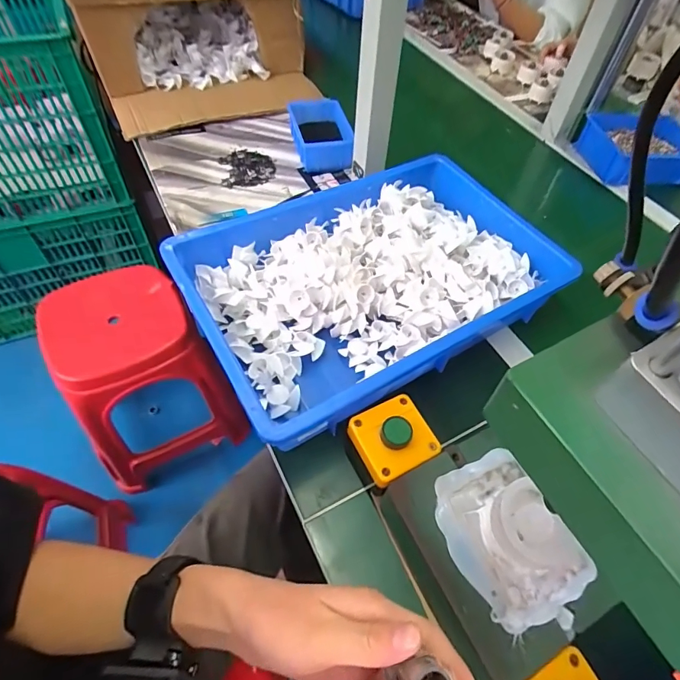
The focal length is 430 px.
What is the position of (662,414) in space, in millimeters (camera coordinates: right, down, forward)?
(116, 27, 147)

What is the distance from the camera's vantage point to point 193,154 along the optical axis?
73.5 centimetres

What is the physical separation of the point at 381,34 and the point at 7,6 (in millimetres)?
1144

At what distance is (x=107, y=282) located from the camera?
0.962 meters

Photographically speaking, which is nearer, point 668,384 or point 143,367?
point 668,384

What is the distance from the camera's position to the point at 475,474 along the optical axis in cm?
37.1

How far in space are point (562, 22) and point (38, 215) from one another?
1.476 m

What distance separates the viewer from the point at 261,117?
79.9 centimetres

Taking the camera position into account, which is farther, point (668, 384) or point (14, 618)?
point (14, 618)

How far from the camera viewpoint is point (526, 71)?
3.276 ft

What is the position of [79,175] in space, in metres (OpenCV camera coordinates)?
(-0.638, -0.405, 1.094)

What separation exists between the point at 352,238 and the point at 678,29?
671 mm

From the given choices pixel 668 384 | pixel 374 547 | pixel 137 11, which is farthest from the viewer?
pixel 137 11

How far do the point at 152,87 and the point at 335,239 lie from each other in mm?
587

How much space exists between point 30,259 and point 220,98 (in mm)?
723

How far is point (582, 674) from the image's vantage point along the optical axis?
0.298 metres

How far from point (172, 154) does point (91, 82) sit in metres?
0.412

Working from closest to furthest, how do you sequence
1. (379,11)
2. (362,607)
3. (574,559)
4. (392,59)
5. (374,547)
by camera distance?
(362,607), (574,559), (374,547), (379,11), (392,59)

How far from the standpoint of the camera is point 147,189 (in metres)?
1.209

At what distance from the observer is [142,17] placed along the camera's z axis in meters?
0.782

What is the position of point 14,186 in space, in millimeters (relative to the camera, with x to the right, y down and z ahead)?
(-760, -361, 1052)

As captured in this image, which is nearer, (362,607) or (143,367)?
(362,607)

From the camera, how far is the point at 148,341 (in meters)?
0.888
